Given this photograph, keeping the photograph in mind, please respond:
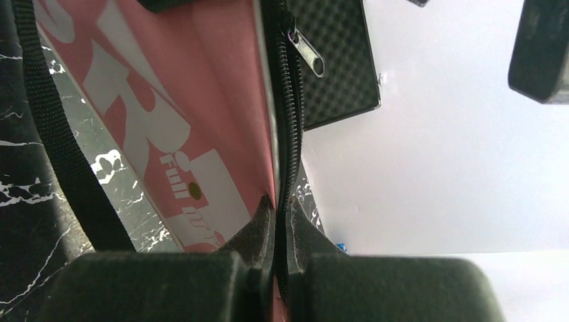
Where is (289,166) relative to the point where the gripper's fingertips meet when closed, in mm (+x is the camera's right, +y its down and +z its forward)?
(3, -19, -32)

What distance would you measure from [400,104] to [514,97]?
23.6 centimetres

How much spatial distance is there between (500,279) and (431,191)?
0.278 meters

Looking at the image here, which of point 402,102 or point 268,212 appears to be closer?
point 268,212

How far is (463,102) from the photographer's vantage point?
25.88 inches

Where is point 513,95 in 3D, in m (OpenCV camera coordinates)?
(0.498, -0.149, 0.624)

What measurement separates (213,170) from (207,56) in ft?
0.232

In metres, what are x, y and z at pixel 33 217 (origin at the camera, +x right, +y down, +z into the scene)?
(-0.186, 0.039, 0.212)

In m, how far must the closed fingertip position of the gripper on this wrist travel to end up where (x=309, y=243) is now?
0.065

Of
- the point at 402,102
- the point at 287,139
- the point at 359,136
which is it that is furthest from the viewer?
the point at 359,136

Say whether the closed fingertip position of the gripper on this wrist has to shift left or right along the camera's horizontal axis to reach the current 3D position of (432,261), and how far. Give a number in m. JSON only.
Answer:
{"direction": "right", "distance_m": 0.018}

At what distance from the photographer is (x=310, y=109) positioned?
0.679 meters

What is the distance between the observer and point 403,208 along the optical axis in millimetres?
806

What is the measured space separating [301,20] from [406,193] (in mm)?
514

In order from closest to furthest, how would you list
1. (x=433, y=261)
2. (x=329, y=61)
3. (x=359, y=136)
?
1. (x=433, y=261)
2. (x=329, y=61)
3. (x=359, y=136)

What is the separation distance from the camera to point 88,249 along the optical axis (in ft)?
0.802

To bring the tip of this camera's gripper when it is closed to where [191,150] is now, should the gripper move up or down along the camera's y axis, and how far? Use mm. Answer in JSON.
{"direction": "up", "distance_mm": 28}

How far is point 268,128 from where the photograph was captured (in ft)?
0.390

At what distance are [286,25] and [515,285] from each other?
0.903 metres

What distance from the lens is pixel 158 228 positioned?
0.315 metres

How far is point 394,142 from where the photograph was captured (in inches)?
28.97

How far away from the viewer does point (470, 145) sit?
69.0 centimetres

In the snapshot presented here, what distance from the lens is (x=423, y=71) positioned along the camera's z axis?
0.650 m

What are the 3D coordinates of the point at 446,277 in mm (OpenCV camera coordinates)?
(18, 12, 32)

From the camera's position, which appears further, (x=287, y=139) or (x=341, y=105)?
(x=341, y=105)

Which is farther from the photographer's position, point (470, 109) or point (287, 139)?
point (470, 109)

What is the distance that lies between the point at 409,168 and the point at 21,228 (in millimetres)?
752
